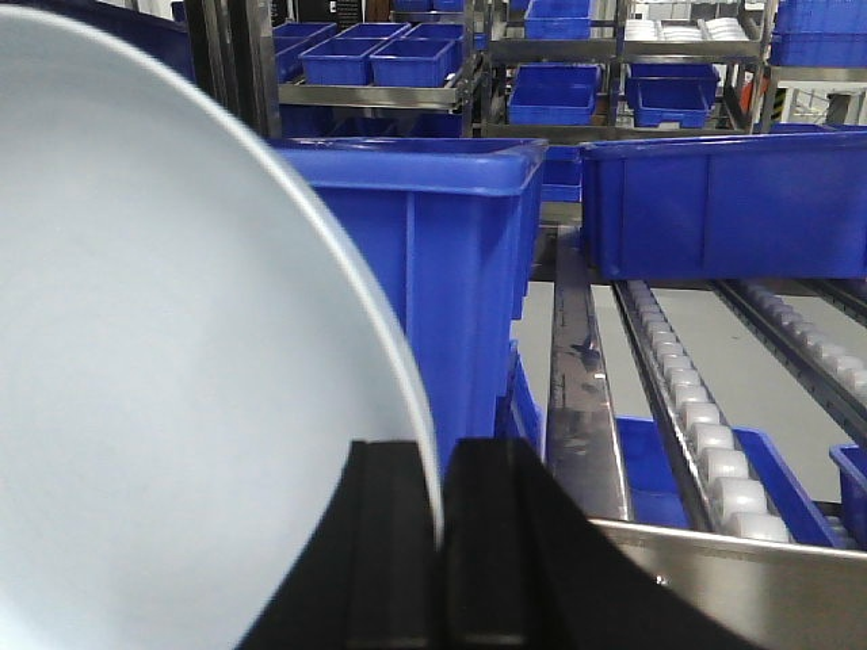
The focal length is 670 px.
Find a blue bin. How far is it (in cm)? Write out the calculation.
Position in the image: (768, 206)
Opposite edges: (724, 138), (725, 278)
Apparent size = √((725 - 724)² + (278 - 138)²) = 140 px
True size ≈ 17.5 cm
Distance from the camera = focal length × true size / apparent size = 670 × 17.5 / 140 = 83.8 cm
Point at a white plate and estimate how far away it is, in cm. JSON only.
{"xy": [203, 344], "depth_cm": 14.9}
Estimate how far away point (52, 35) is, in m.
0.12
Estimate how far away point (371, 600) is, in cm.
7.7
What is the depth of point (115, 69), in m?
0.12
